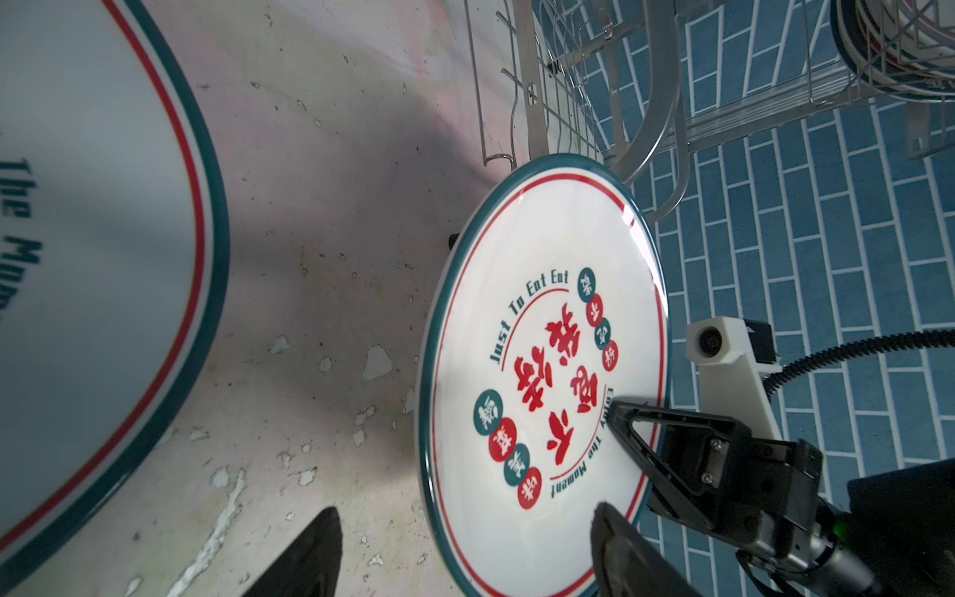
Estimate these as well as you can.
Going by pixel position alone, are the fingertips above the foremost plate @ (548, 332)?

No

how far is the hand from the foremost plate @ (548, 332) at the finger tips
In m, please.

Approximately 0.098 meters

